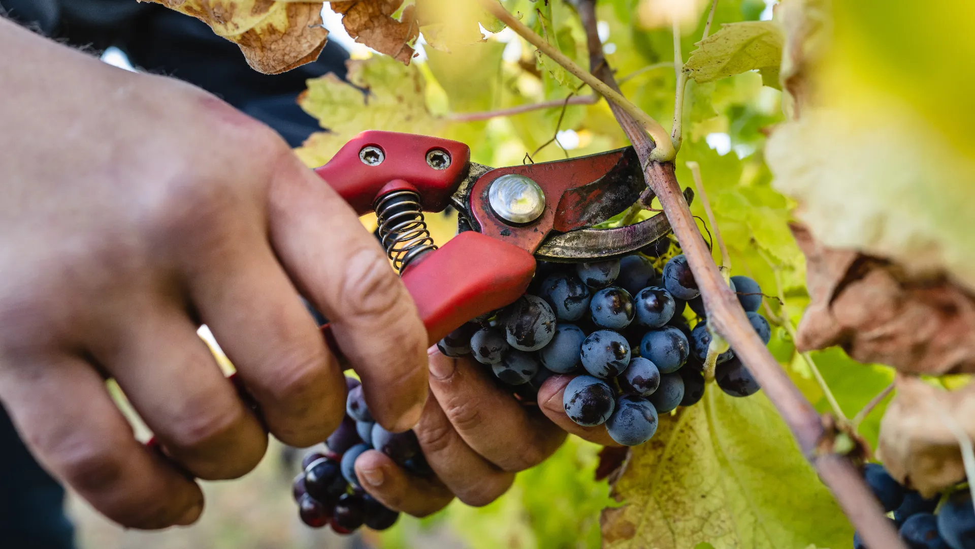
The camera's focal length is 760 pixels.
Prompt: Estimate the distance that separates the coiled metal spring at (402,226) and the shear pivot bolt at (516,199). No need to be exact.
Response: 4 centimeters or so.

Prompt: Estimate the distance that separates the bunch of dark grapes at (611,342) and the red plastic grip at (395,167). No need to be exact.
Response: 9 centimeters or so.

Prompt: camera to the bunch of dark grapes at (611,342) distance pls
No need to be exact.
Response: Around 23 centimeters.

